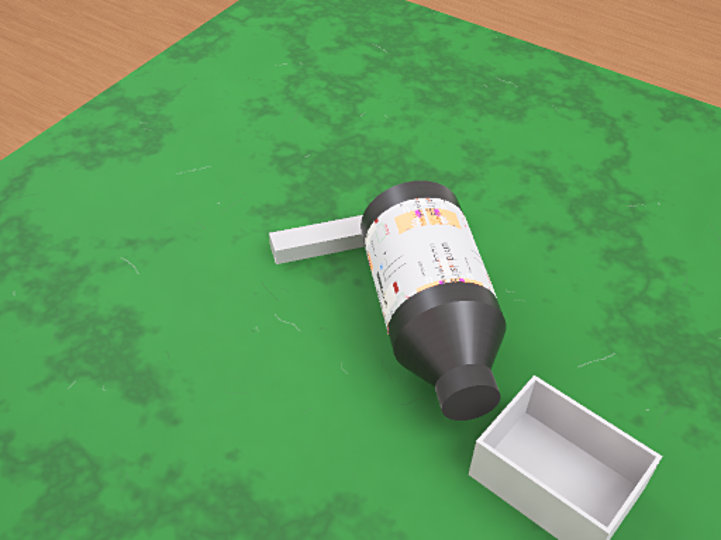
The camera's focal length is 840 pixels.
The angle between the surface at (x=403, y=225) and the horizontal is 26°.
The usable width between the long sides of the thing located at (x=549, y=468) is 4.7 centimetres.
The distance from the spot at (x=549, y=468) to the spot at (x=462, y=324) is 8.6 centimetres.
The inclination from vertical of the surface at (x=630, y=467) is 0°.
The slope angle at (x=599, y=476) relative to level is 0°.
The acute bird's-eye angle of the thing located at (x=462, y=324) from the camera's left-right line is 79°.
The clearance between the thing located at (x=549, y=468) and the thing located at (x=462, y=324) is 0.5 centimetres.
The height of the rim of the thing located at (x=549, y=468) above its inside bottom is 2.9 centimetres.
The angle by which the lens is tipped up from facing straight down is 43°.
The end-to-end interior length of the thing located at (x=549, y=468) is 6.7 centimetres.
